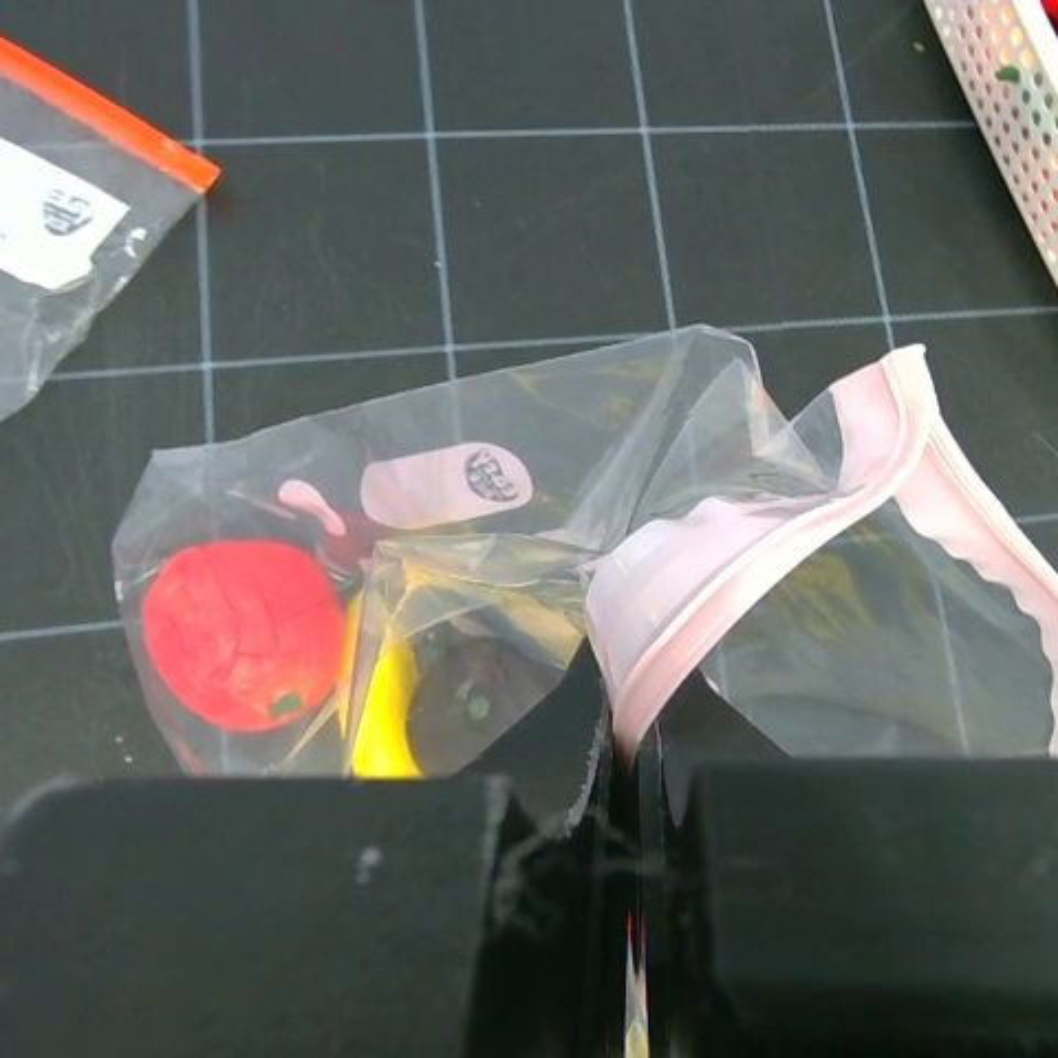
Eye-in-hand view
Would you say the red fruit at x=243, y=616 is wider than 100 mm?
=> no
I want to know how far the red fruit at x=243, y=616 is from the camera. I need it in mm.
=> 347
